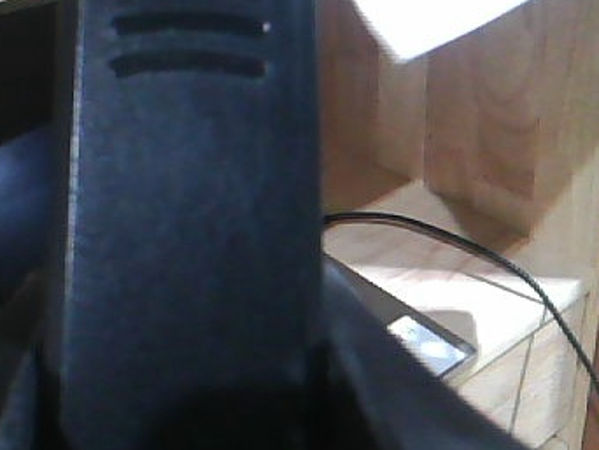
Give me the depth of the spot at pixel (239, 125).
A. 5cm B. 2cm C. 20cm D. 10cm
Answer: D.
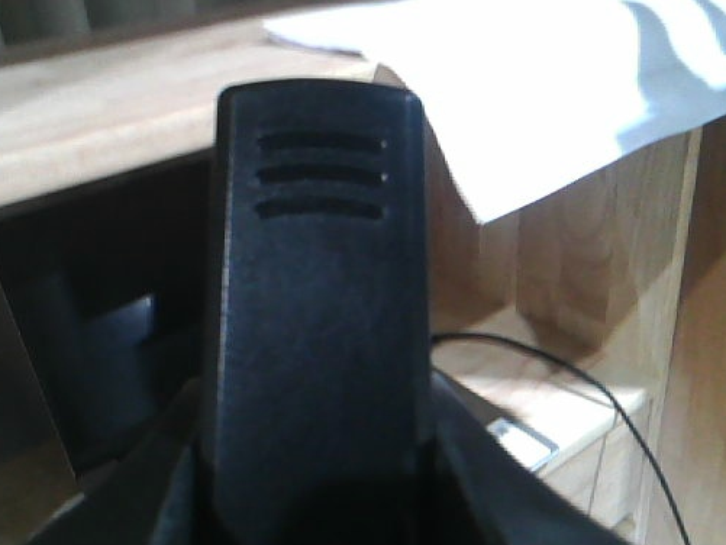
Give me the depth of the spot at pixel (500, 273).
A. 75cm B. 128cm
Answer: A.
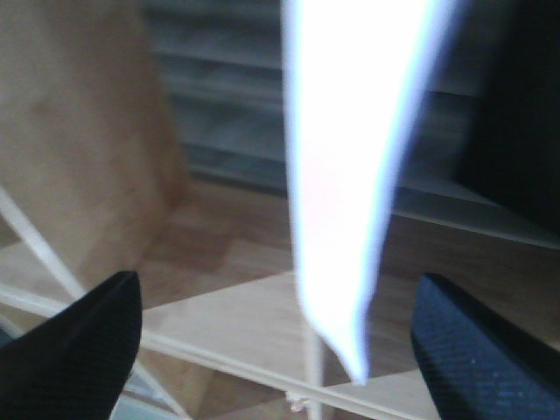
Give me the depth of the spot at pixel (114, 59).
A. 101cm B. 55cm C. 30cm
Answer: B.
